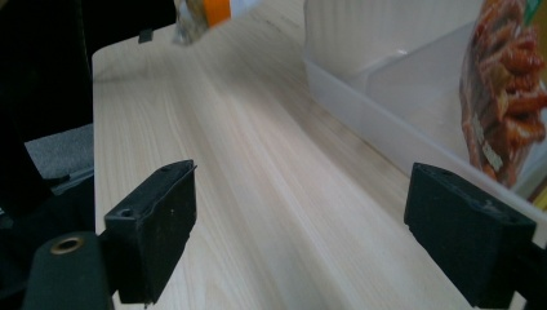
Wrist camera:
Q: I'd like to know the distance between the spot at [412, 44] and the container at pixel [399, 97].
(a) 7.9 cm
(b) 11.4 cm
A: b
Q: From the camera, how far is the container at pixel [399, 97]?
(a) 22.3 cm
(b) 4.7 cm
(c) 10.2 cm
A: a
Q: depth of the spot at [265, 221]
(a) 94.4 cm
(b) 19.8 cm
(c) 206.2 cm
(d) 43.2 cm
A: b
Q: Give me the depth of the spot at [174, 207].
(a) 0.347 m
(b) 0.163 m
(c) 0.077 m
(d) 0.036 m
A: c
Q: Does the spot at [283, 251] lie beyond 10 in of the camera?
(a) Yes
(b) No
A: b
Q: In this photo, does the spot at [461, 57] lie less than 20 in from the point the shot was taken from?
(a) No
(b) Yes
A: b
